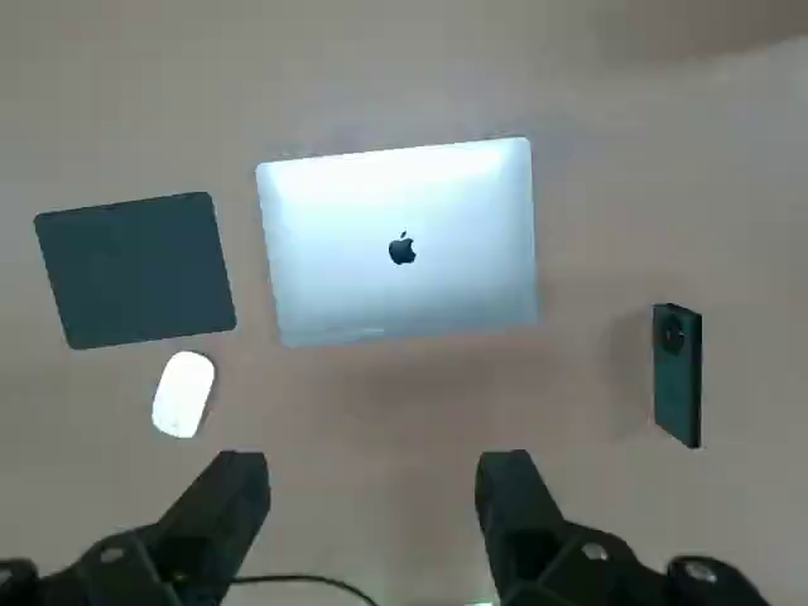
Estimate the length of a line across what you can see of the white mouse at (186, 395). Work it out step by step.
Real size ≈ 6.1 cm
Edges: (157, 386), (205, 401)
Size in the image = sqrt((205 - 157)^2 + (401 - 386)^2) = 50 px
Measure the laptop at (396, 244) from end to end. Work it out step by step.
Real size ≈ 30.5 cm
Edges: (268, 257), (533, 231)
Size in the image = sqrt((533 - 268)^2 + (257 - 231)^2) = 266 px
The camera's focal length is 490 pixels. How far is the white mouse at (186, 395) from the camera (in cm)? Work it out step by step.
Depth = focal length * real size / size in the image = 490 * 6.1 / 50 = 59.8 cm
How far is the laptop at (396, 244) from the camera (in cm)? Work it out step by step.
Depth = focal length * real size / size in the image = 490 * 30.5 / 266 = 56.2 cm
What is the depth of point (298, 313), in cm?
57.4
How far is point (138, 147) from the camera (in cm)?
54.4
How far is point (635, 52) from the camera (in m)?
0.530
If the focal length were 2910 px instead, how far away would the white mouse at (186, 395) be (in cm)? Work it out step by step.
Depth = focal length * real size / size in the image = 2910 * 6.1 / 50 = 355.0 cm
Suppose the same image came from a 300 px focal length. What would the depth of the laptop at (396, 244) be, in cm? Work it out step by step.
Depth = focal length * real size / size in the image = 300 * 30.5 / 266 = 34.4 cm
